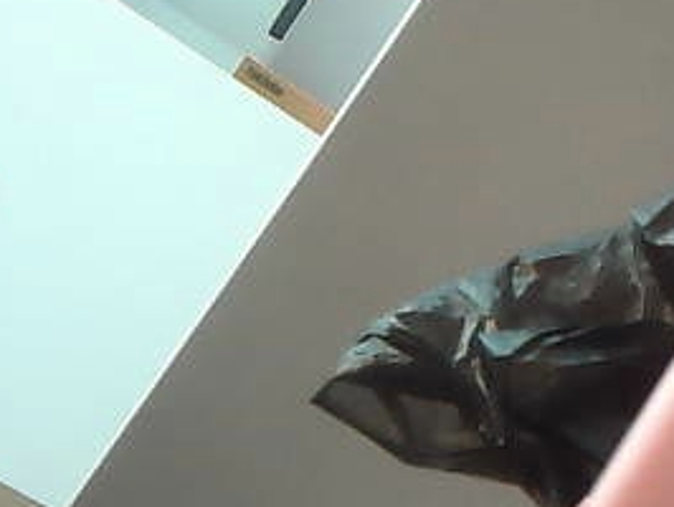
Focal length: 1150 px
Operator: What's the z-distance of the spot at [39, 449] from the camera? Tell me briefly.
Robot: 6.6 ft from the camera.
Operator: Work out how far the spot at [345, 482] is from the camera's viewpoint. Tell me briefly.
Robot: The camera is 2.4 ft from the spot at [345, 482].
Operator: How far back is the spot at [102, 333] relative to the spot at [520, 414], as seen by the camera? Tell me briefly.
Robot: The spot at [102, 333] is farther by 6.4 ft.
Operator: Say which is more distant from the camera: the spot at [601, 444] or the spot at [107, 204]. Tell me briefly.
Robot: Farther: the spot at [107, 204]
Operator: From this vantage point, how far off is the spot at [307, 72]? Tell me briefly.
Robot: It's about 14.0 ft away.
